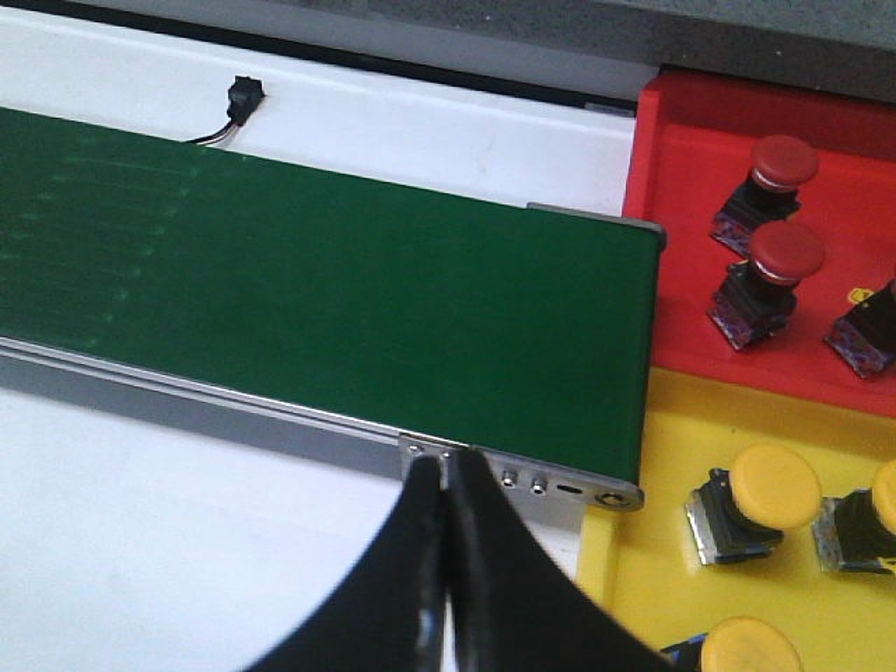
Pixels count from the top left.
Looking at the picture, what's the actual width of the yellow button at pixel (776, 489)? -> The true width of the yellow button at pixel (776, 489) is 0.036 m.
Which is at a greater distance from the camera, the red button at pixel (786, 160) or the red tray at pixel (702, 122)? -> Between the red button at pixel (786, 160) and the red tray at pixel (702, 122), the greater distance from the camera belongs to the red tray.
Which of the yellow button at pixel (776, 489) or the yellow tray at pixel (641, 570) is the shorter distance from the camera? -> Comparing the yellow button at pixel (776, 489) and the yellow tray at pixel (641, 570), the smaller distance from the camera belongs to the yellow button.
